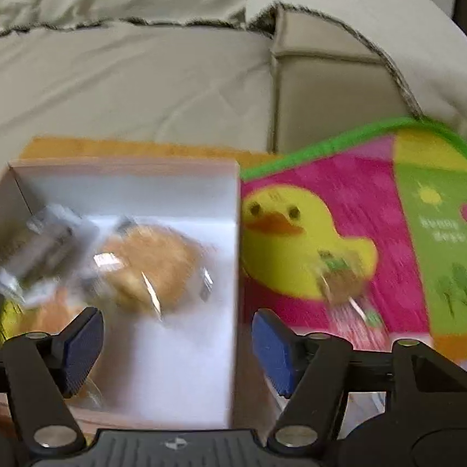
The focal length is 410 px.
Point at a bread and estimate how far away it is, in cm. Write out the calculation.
Pixel: (159, 261)
Edges: (140, 308), (155, 226)
Size in the image = √((155 - 140)² + (308 - 226)²) = 83 px
Real size ≈ 6.1 cm
Depth = focal length × real size / size in the image = 410 × 6.1 / 83 = 30.1 cm
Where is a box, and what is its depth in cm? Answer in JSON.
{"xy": [159, 375], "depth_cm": 25.9}
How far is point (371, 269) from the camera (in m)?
0.31
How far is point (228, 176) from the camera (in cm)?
30.3
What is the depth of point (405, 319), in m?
0.27
